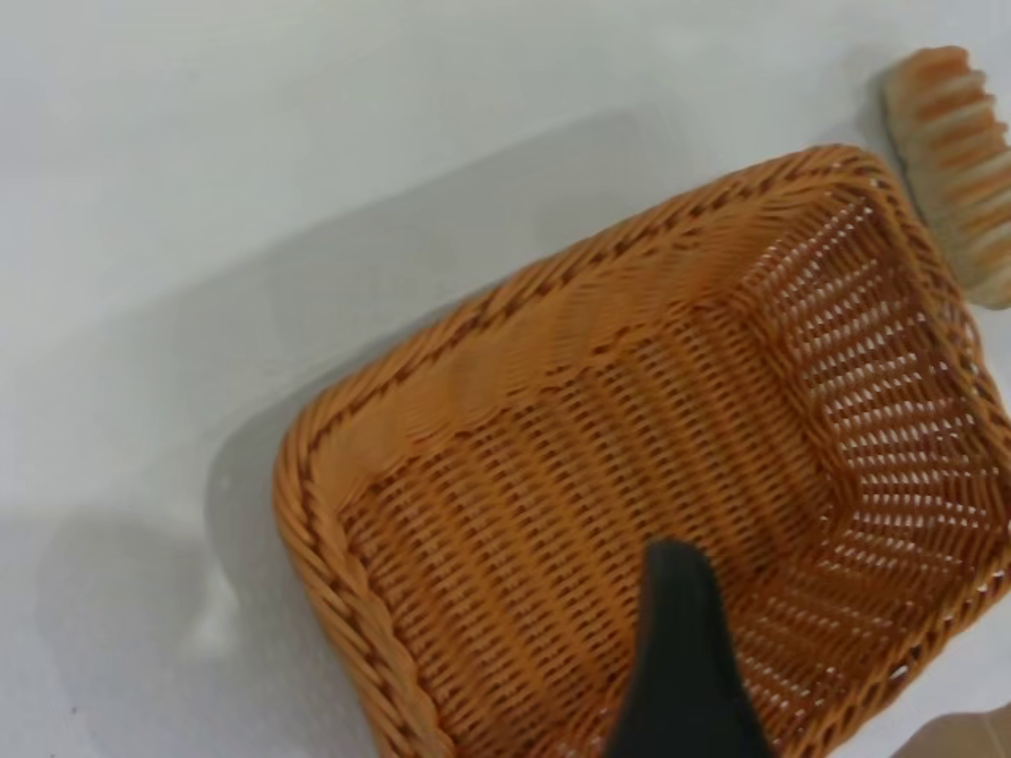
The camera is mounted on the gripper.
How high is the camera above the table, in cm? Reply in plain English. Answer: It's 38.5 cm up.
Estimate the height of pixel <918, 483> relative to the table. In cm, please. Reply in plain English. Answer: Its height is 5.5 cm.
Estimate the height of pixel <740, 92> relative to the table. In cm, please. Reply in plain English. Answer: It's 0.0 cm up.
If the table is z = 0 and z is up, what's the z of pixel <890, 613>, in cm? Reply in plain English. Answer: It's 7.0 cm up.
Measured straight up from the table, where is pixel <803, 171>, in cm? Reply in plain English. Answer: Its height is 9.3 cm.
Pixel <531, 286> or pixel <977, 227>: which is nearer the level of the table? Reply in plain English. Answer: Pixel <977, 227> is lower.
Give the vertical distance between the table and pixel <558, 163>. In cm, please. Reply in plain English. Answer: It's 0.0 cm up.
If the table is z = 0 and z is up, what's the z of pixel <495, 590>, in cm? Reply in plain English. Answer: Its height is 1.5 cm.
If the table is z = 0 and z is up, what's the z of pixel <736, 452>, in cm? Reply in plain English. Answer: Its height is 1.6 cm.
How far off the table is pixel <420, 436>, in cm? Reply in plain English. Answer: Its height is 2.5 cm.
